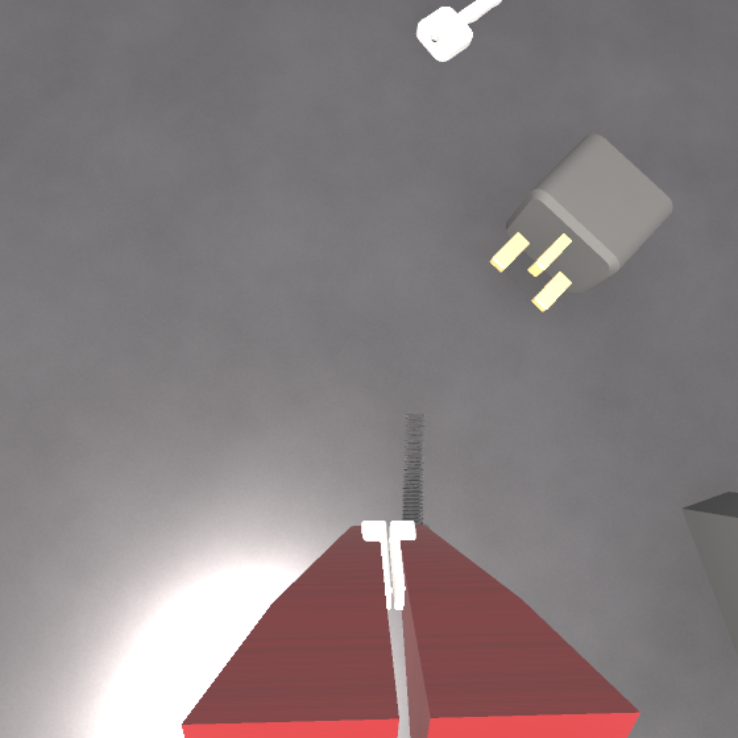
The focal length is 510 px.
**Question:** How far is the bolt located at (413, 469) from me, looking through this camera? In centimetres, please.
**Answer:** 18.1

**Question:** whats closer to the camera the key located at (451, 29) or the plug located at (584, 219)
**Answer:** plug

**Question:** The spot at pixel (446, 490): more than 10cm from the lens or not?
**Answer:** Yes.

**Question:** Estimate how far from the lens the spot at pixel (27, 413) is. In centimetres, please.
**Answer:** 18.2

